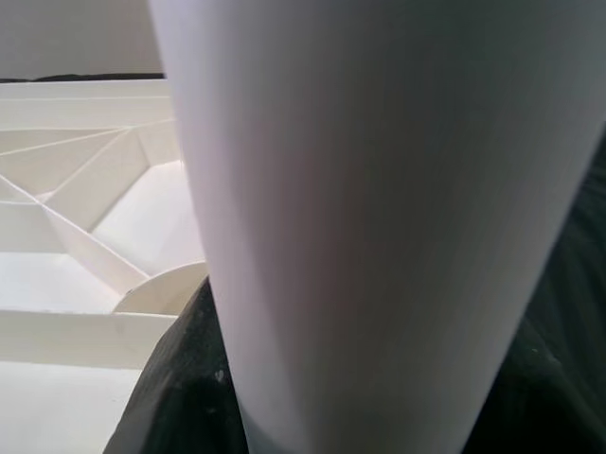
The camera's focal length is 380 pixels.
Operator: please estimate depth for pixel (454, 262)
Answer in cm. No need to be exact. Use a full sentence.
Robot: In this image, the depth of pixel (454, 262) is roughly 5 cm.
Operator: What's the 3D distance pixel (241, 188) to pixel (470, 184), in cm? No need to be exact. Use a full sentence.
Robot: Going straight from pixel (241, 188) to pixel (470, 184) covers 3 cm.
Operator: Looking at this photo, what's the depth of pixel (240, 393), in cm? No need to be exact. Use a full sentence.
Robot: The distance between the lens and pixel (240, 393) is 6 cm.
Operator: I need to know if pixel (470, 184) is closer than 7 cm to the camera.
Robot: yes
Operator: Compute the depth of pixel (241, 188) in camera coordinates. Answer in cm. No need to be exact. Use a full sentence.
Robot: Looking through the camera, pixel (241, 188) is about 5 cm away.
